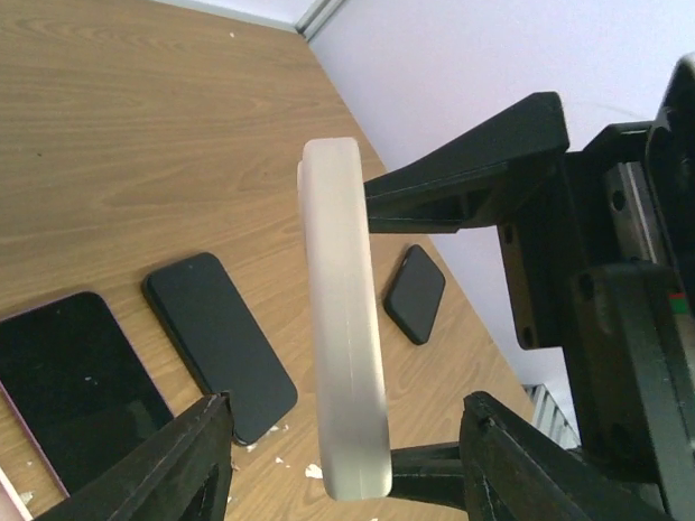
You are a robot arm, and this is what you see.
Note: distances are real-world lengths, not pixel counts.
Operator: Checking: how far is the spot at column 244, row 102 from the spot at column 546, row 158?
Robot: Around 45.1 cm
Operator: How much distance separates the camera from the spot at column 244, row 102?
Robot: Around 51.1 cm
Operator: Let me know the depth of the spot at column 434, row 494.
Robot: Around 11.4 cm
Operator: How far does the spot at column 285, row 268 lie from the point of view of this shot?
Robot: Around 43.4 cm
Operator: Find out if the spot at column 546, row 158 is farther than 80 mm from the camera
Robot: Yep
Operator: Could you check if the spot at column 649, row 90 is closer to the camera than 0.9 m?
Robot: Yep
